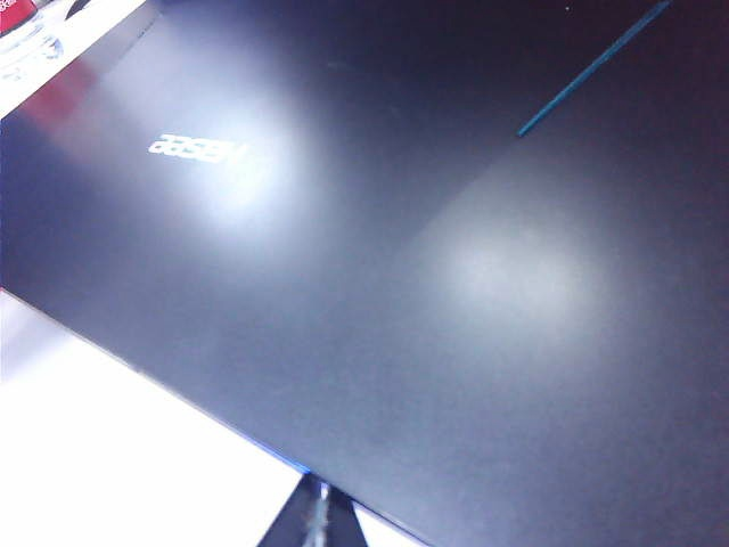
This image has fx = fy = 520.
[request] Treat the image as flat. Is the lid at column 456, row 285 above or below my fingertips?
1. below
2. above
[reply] 2.
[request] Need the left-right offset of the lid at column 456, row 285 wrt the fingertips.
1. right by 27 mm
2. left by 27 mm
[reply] 1.
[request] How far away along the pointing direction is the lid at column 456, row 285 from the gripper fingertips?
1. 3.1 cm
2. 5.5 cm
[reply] 1.
